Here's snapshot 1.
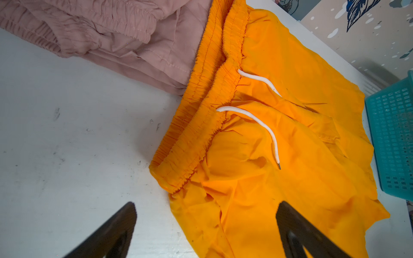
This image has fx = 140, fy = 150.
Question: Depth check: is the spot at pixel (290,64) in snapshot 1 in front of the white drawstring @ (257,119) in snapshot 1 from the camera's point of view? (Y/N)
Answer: N

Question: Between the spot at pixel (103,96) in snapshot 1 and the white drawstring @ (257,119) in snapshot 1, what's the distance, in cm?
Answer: ~19.6 cm

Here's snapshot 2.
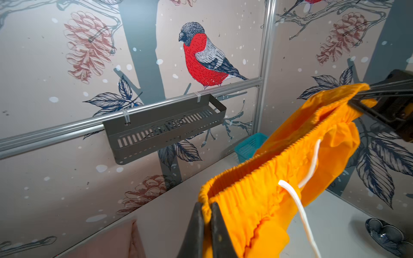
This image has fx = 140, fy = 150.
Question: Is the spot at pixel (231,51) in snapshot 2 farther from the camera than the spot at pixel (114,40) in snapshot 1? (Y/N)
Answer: Y

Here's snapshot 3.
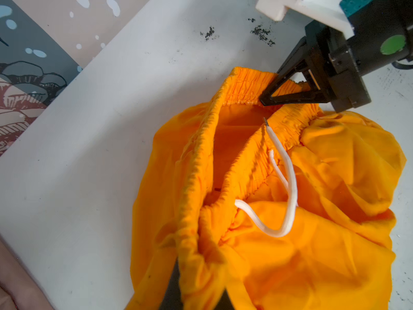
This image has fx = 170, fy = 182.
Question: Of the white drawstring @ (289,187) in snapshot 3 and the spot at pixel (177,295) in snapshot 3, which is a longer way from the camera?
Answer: the white drawstring @ (289,187) in snapshot 3

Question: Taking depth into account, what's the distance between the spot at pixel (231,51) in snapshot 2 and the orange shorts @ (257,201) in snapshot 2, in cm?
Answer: ~68.9 cm

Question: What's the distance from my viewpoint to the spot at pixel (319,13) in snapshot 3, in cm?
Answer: ~14.9 cm

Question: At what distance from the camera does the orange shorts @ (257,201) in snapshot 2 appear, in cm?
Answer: ~13.0 cm

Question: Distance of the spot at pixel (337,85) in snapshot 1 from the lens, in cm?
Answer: ~35.9 cm

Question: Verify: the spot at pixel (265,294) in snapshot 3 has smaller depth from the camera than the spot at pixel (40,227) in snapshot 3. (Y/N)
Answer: Y

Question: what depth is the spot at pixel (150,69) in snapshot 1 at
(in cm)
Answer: ~18.4 cm

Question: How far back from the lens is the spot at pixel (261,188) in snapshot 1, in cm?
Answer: ~19.2 cm

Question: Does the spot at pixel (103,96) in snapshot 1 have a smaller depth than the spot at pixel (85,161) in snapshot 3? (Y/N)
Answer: Y

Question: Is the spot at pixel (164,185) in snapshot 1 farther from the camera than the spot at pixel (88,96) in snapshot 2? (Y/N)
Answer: N

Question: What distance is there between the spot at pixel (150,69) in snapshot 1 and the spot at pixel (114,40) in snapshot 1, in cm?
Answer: ~4.7 cm

